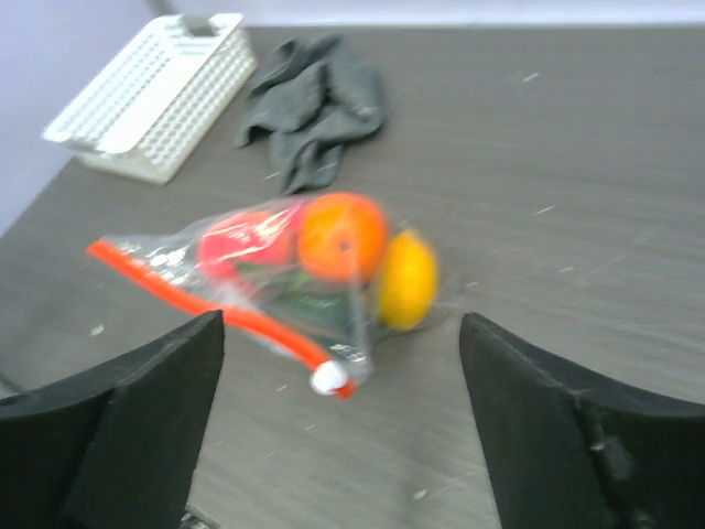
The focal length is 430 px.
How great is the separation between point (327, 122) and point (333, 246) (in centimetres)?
26.8

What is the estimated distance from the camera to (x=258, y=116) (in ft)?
1.962

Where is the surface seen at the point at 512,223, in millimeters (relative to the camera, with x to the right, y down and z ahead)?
(171, -48, 443)

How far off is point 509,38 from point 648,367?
46.7cm

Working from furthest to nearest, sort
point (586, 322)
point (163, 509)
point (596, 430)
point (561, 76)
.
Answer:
point (561, 76) → point (586, 322) → point (163, 509) → point (596, 430)

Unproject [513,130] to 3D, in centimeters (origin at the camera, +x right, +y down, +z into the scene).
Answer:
(19.6, -16.3, 50.5)

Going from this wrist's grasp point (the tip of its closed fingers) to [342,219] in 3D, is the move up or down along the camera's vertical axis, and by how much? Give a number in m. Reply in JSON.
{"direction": "up", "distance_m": 0.055}

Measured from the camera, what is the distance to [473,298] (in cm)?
41.4

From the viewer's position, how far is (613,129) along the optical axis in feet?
1.530

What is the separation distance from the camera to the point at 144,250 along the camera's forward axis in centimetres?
35.3

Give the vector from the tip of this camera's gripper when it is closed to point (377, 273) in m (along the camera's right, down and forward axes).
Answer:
(0.027, -0.014, 0.195)

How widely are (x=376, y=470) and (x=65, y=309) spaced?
0.460 meters

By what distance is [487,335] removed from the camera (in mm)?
122

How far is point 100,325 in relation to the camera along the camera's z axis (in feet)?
1.745

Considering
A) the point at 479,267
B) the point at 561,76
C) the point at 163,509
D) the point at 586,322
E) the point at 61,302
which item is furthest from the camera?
the point at 61,302

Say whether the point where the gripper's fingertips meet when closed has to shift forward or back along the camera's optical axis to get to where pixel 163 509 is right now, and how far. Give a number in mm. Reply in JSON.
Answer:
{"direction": "back", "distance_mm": 49}

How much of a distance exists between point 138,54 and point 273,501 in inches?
29.46

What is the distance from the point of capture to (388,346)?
413mm

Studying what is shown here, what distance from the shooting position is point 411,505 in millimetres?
340

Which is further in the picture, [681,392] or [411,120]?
[411,120]

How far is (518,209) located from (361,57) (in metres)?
0.371

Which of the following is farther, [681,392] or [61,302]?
[61,302]

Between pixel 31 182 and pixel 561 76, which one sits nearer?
pixel 561 76

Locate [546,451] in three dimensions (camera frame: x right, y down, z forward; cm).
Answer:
(4.0, 3.6, 8.6)

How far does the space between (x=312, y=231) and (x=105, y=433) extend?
262 mm

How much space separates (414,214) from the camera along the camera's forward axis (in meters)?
0.483

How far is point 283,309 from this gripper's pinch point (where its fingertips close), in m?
0.174
